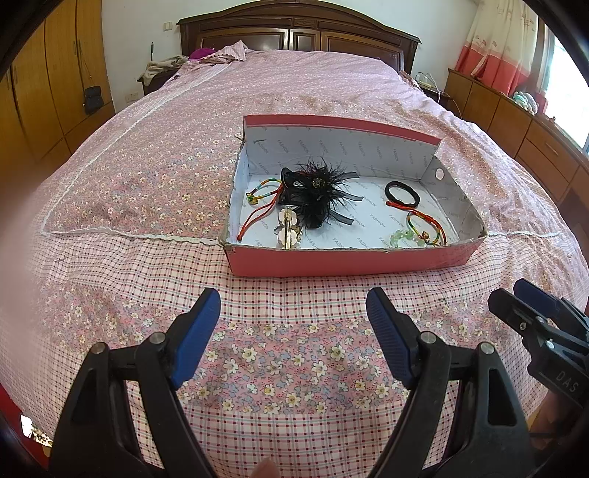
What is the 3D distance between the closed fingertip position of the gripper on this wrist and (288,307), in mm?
58

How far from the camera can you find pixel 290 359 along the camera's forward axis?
15.2 cm

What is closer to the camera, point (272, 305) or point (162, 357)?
point (162, 357)

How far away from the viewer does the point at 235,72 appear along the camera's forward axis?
2.968ft

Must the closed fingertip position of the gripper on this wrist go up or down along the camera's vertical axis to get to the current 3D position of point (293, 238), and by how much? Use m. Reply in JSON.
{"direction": "up", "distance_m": 0.032}

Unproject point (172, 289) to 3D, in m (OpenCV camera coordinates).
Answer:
(-0.107, 0.049, 0.181)

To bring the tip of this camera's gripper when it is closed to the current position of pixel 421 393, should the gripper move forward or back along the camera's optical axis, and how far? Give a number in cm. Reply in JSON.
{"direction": "back", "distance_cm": 8.7}

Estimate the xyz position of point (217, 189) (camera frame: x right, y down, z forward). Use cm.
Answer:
(-9.3, -5.7, 27.0)

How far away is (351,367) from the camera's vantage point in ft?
0.483

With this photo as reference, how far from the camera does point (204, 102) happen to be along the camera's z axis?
0.532 m

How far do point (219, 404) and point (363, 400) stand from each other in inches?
4.16

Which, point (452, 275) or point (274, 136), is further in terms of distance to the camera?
point (274, 136)

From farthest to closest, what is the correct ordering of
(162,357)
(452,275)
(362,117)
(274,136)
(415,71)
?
(415,71) → (362,117) → (274,136) → (452,275) → (162,357)

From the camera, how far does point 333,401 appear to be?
13.1 cm

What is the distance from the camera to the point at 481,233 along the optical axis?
0.184 metres

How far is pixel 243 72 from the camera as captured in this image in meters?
0.885

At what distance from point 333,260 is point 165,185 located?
241 mm

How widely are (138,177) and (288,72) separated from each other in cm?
92.2

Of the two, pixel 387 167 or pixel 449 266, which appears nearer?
pixel 449 266

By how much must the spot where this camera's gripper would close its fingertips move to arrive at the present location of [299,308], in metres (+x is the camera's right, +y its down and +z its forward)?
(0.007, 0.026, 0.051)

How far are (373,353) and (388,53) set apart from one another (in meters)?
2.125

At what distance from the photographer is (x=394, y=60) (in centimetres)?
134.1

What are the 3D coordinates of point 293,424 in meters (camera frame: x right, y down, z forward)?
(0.002, 0.134, 0.119)

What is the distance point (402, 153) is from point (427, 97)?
1.041m

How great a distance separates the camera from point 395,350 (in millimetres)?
71

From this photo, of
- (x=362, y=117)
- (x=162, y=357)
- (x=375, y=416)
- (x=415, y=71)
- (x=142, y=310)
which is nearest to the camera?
(x=162, y=357)

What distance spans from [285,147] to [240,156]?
61mm
